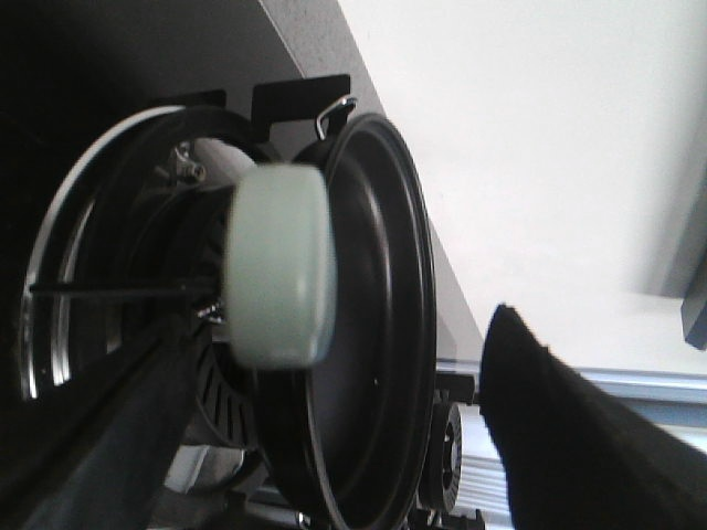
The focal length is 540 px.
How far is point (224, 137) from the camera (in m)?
0.241
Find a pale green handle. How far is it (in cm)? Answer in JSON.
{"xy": [281, 262], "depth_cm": 11.0}
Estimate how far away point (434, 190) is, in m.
0.624
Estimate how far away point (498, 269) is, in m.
0.790
